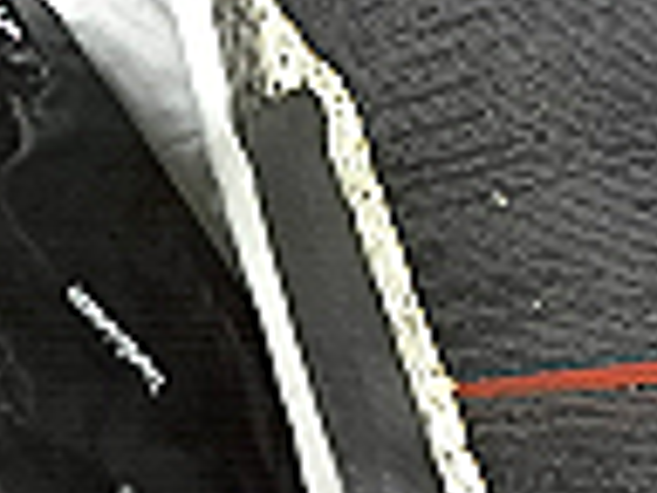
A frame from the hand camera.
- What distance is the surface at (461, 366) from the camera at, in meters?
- 0.303 meters
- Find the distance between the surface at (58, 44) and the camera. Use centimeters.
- 17.7 centimeters
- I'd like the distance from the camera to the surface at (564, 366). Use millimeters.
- 293 millimeters
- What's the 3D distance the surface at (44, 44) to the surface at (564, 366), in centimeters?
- 25.6 centimeters
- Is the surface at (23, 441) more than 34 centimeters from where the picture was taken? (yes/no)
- no
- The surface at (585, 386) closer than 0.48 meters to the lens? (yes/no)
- yes
